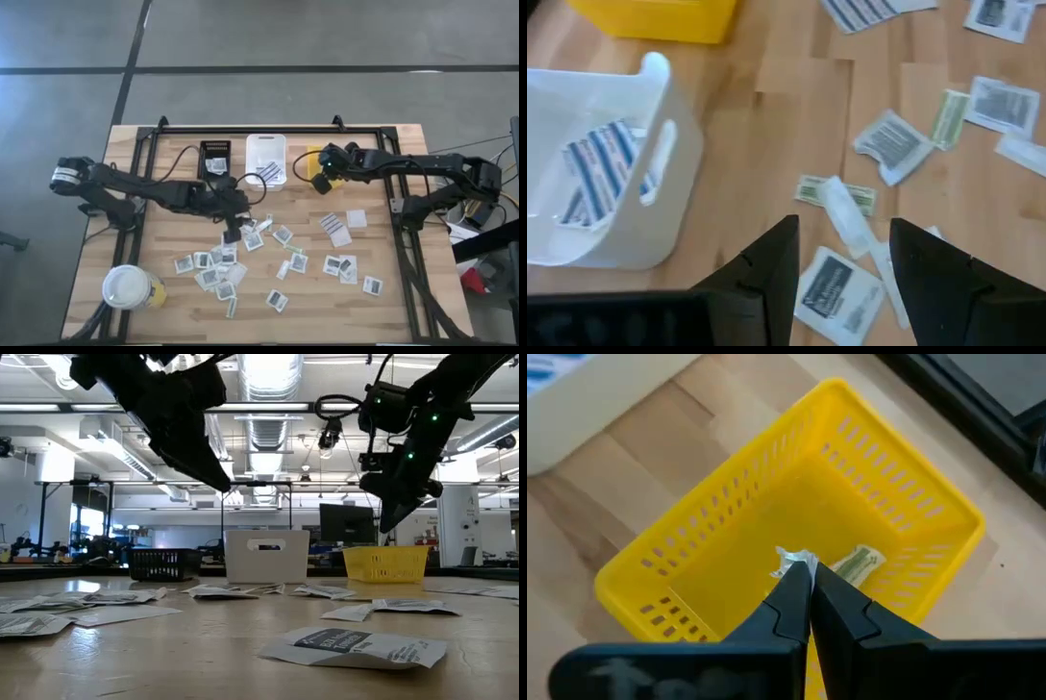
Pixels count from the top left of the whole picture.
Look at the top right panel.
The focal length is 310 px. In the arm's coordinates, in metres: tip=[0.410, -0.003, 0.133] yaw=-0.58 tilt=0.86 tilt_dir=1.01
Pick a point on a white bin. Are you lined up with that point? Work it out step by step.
White bin: at (566, 173)
Going straight down, the gripper lands at: (840, 287)
Offset right in the image ≈ -0.223 m
Offset up in the image ≈ 0.091 m
Image right, in the arm's axes = (cos(yaw), sin(yaw)) = (cos(-0.58), sin(-0.58)) = (0.836, -0.548)
Image up, in the arm's axes = (-sin(yaw), cos(yaw)) = (0.548, 0.836)
Move = offset right · image right + offset up · image up = -0.223 · (0.836, -0.548) + 0.091 · (0.548, 0.836) = (-0.137, 0.198) m
Goal = tip + move = (0.410, -0.003) + (-0.137, 0.198) = (0.273, 0.195) m
Length of the move = √((-0.137)² + 0.198²) = 0.241 m
Lined up (within 0.02 m)? 0.241 ≥ 0.02, so no
